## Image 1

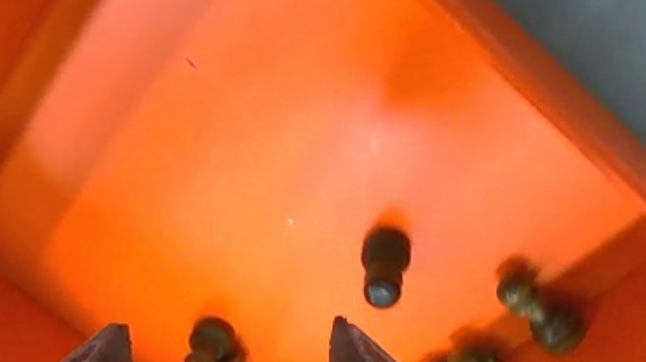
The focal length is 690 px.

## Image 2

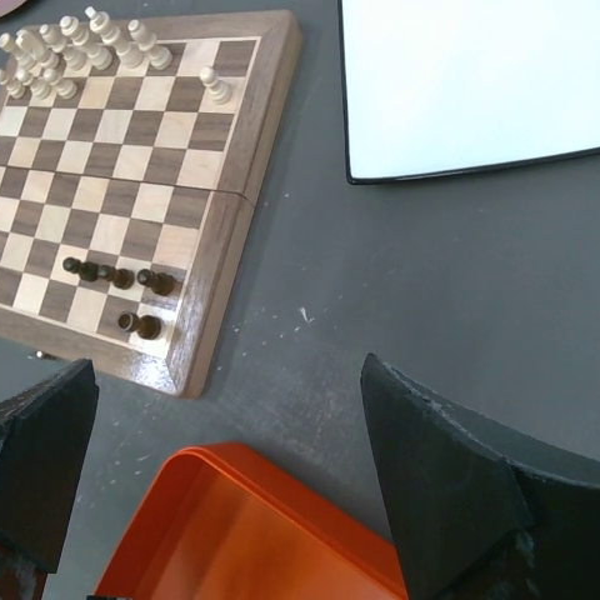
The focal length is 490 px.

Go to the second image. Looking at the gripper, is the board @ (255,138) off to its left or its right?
right
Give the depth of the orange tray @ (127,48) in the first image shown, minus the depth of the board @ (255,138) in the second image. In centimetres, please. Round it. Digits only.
-13
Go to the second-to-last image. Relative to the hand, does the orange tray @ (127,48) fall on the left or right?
left
